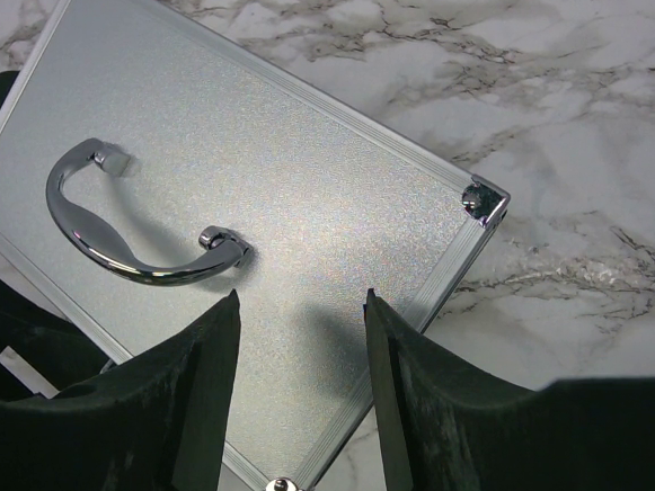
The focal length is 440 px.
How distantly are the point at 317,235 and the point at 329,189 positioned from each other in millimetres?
20

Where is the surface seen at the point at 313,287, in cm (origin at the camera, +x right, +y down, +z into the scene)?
(-0.6, 1.7, 18.2)

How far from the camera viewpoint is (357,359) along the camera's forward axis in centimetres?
17.4

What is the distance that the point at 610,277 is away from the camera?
0.290 m

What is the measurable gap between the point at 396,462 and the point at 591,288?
0.255 metres

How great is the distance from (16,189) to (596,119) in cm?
35.9

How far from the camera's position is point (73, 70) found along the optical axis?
0.227 m

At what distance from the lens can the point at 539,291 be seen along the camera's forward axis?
30.1 cm

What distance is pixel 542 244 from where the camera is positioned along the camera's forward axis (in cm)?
30.3

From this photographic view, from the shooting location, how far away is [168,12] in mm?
213

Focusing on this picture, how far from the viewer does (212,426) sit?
10.9 cm

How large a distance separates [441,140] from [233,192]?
190 millimetres

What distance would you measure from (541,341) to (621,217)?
97 millimetres

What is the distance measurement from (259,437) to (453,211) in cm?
12.0

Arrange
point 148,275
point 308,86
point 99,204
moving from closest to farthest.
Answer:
point 148,275
point 308,86
point 99,204

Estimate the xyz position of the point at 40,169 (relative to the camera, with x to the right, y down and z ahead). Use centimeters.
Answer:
(-15.1, -4.0, 22.8)

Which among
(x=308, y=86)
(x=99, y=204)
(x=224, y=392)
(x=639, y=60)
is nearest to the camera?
(x=224, y=392)

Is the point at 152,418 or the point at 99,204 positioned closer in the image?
the point at 152,418

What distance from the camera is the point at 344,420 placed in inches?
6.80

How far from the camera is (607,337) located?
0.288 meters

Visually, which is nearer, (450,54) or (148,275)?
(148,275)

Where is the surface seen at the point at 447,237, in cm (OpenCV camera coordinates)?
(4.5, -0.3, 16.9)
